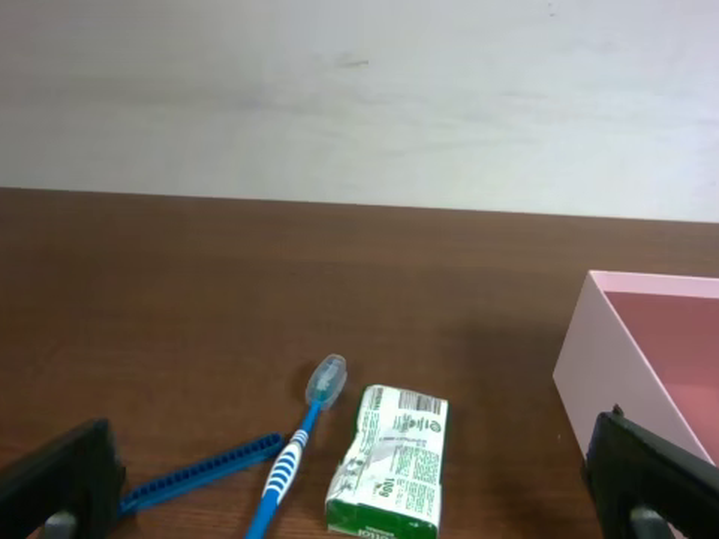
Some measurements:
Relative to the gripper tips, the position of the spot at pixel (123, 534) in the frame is lower.
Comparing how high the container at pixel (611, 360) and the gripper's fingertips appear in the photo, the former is higher.
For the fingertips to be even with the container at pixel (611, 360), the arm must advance 15.0 cm.
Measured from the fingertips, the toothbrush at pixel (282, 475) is 19.3 cm away.
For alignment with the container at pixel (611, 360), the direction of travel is right.
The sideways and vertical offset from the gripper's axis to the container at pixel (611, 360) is 14.3 cm to the right and 9.2 cm down.
